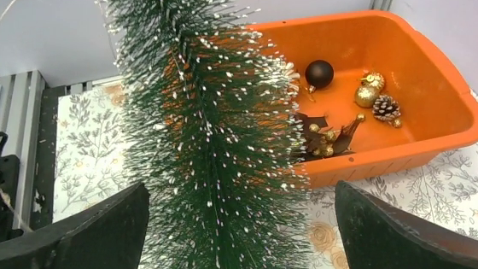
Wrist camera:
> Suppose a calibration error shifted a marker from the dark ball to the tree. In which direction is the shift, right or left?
Left.
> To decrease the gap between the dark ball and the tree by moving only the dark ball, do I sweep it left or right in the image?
Left.
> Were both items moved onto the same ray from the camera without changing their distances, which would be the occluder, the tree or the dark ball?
The tree.
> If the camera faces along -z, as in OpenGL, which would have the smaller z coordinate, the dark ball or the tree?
The dark ball.
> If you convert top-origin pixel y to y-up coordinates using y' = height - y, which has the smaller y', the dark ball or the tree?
The tree.
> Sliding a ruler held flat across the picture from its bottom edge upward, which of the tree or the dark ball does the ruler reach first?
The tree.
